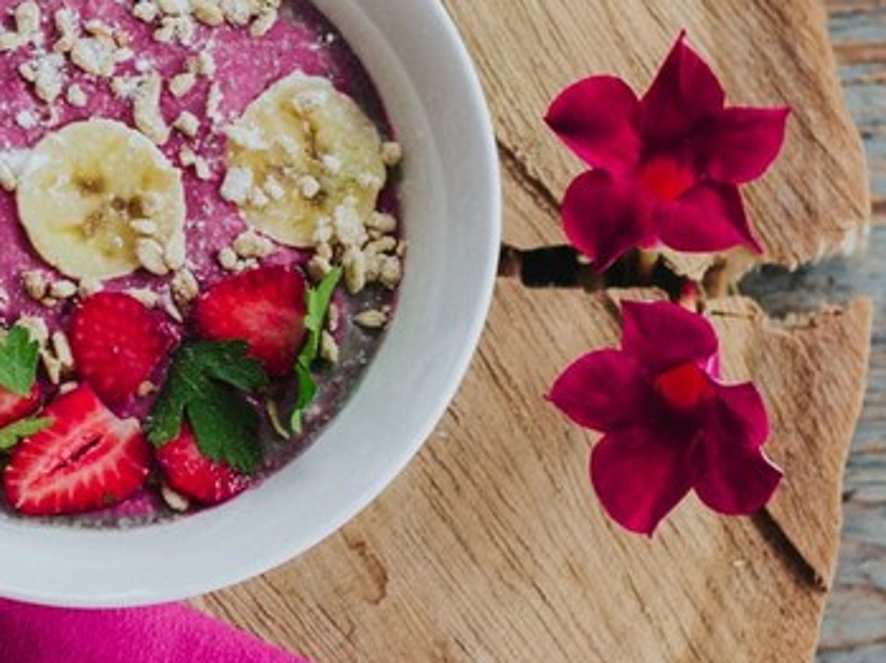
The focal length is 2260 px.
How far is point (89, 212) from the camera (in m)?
0.431
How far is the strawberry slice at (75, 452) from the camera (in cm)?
42.5
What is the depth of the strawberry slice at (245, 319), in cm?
42.9
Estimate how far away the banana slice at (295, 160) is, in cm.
43.6
